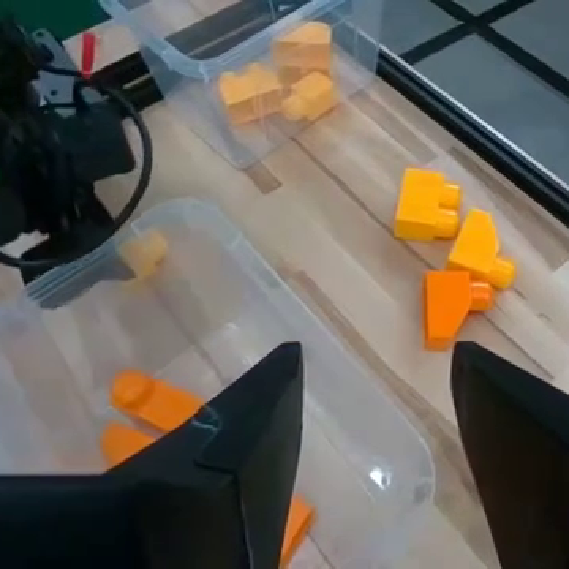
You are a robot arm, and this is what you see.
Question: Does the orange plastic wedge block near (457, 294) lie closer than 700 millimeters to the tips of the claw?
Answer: yep

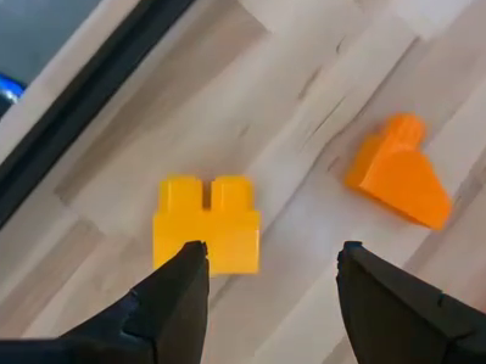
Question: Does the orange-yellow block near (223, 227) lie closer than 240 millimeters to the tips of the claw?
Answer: yep

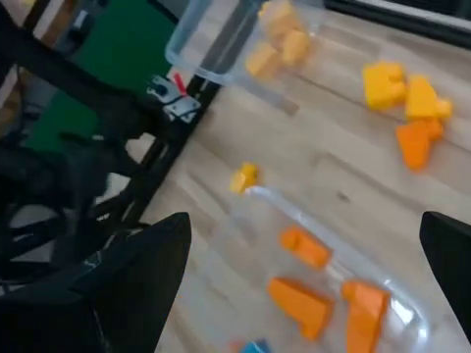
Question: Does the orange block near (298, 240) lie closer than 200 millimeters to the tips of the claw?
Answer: nope

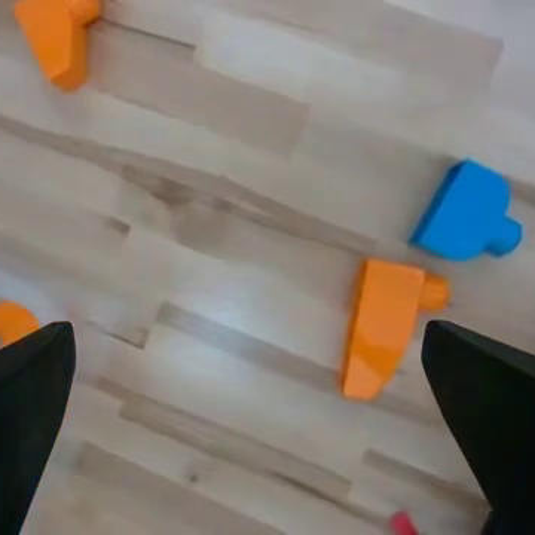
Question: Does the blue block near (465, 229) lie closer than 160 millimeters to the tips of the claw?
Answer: nope

